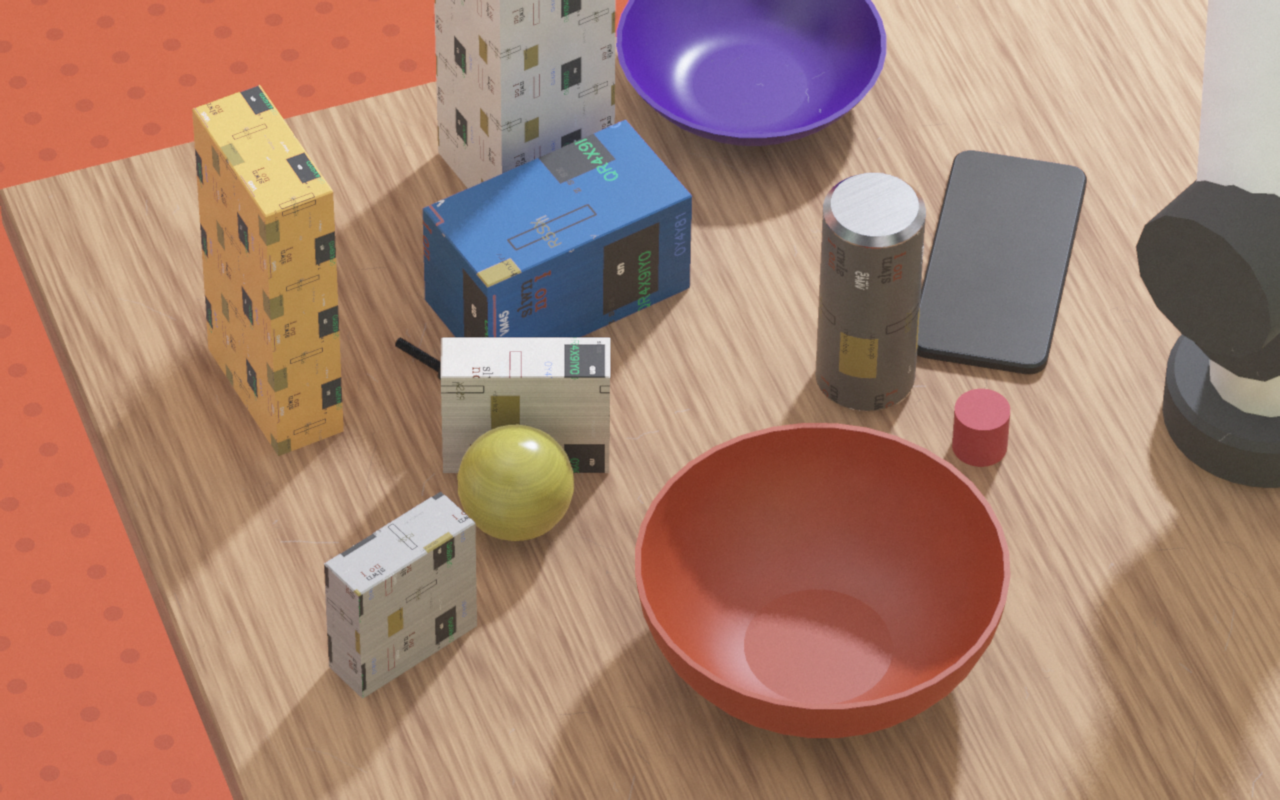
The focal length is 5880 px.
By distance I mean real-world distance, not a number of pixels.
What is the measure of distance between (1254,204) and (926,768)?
0.35 metres

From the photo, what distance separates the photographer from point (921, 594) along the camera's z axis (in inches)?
118.12

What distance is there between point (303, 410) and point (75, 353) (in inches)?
5.66

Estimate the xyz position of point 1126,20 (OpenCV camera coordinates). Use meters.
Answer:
(0.273, -0.213, 3.301)

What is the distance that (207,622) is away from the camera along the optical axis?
118.11 inches

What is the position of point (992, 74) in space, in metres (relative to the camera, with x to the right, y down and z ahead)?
(0.196, -0.181, 3.271)

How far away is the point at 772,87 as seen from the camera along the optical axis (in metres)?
3.26

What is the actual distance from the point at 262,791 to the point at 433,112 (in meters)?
0.48

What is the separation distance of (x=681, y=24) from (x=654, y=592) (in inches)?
17.23

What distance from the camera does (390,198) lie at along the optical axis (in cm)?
320.2

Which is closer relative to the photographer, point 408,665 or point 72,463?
point 408,665

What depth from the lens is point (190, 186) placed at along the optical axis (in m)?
3.21

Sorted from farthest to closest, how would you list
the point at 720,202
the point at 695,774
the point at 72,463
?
the point at 72,463, the point at 720,202, the point at 695,774

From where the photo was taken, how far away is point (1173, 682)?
2979 mm

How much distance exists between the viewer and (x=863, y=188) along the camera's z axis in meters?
3.02

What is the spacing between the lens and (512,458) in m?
3.00

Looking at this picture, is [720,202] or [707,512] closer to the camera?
[707,512]

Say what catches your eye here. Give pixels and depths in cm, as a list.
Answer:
- phone (999,261): 316.4 cm
